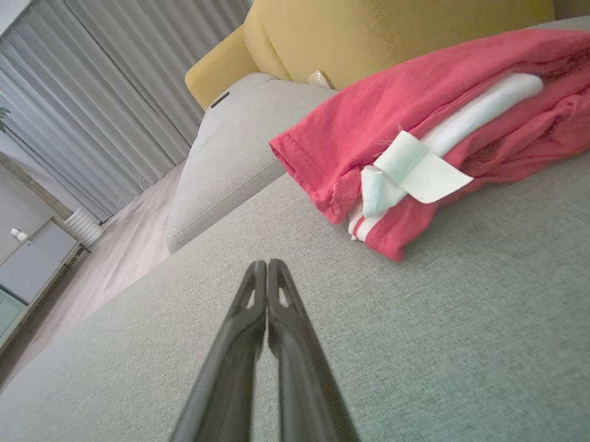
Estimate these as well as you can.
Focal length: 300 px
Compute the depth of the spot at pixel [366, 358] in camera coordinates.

16.4 cm

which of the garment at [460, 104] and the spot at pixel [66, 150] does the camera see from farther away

the spot at pixel [66, 150]

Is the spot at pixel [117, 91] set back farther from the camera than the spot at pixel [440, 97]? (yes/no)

yes

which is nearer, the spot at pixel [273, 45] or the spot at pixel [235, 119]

the spot at pixel [235, 119]

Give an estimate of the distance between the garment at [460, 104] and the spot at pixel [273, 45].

158.5 cm

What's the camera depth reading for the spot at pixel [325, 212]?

24.6 cm

